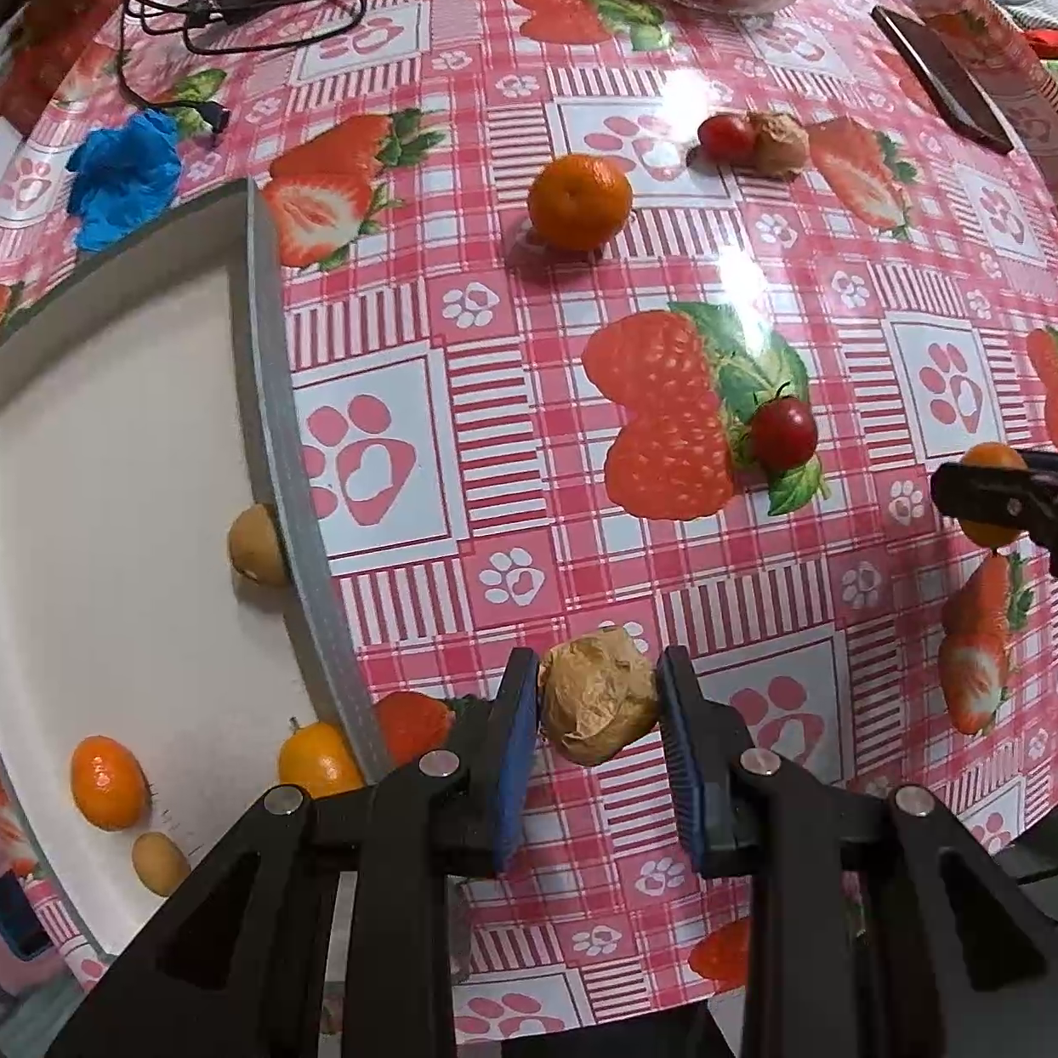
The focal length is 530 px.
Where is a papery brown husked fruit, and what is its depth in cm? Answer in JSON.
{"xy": [597, 704], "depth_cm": 10.6}
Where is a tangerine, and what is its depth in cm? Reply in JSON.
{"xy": [581, 201], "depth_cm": 14.3}
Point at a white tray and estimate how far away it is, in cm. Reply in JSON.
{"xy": [268, 361], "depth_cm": 12.8}
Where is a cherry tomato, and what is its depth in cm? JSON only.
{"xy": [783, 432], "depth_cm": 15.9}
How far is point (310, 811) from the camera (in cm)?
6.5
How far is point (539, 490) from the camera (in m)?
0.16
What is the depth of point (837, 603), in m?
0.18
